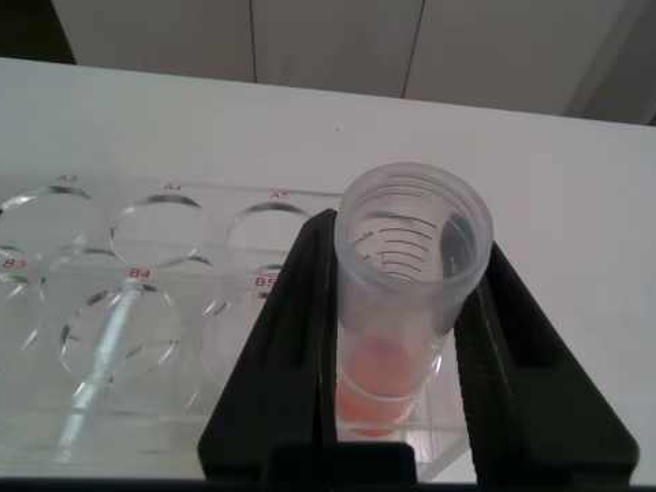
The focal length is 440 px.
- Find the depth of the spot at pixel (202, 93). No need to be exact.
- 306 mm.
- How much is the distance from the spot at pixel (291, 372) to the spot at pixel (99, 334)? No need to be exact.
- 77 mm.
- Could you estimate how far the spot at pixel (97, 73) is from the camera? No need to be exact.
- 315 mm.
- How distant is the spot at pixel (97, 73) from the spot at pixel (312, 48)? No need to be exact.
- 882 mm.
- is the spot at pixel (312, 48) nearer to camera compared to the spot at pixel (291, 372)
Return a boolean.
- False
